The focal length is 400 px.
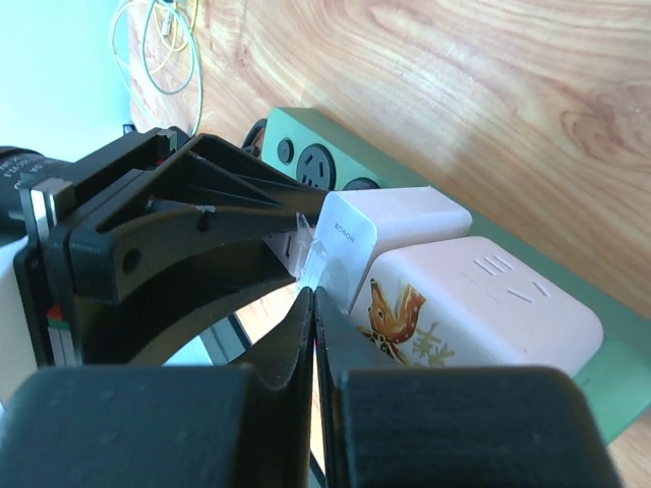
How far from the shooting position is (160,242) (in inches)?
4.94

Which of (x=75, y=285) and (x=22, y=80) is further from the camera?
(x=22, y=80)

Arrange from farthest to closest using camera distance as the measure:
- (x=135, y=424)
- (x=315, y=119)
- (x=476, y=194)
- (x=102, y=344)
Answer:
(x=315, y=119), (x=476, y=194), (x=102, y=344), (x=135, y=424)

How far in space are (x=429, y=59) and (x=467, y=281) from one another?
0.13m

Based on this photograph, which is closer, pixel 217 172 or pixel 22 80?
pixel 217 172

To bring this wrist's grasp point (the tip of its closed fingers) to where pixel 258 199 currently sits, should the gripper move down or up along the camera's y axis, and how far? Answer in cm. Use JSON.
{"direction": "up", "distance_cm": 3.9}

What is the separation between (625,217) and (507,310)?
2.86 inches

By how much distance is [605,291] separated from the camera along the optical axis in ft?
0.49

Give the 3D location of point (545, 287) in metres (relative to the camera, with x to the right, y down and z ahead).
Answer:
(0.069, 0.014, 0.119)

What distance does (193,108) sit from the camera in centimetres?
46.8

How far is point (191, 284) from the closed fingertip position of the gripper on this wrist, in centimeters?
5.8

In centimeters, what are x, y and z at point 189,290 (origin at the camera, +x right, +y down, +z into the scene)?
(-5.5, 2.0, 16.5)

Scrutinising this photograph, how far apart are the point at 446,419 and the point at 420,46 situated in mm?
203

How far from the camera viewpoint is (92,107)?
0.74 meters

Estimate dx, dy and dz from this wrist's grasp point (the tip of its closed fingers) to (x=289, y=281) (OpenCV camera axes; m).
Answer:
(-0.014, -0.002, 0.039)

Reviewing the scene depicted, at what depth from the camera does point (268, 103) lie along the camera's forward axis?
1.070 ft

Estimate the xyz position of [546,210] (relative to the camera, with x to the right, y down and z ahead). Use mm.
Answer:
(93, -13, 161)

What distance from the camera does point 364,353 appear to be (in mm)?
83

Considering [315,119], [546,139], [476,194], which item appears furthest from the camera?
[315,119]

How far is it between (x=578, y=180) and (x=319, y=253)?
10.3cm

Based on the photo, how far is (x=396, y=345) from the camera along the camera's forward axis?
11.8 cm

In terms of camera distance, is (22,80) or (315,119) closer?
(315,119)

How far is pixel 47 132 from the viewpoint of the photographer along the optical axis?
2.374 feet

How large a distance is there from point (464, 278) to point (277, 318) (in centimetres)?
29.4

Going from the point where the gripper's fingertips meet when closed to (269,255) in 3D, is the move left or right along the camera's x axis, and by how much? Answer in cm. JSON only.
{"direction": "left", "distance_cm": 2.4}

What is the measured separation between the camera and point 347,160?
211 mm
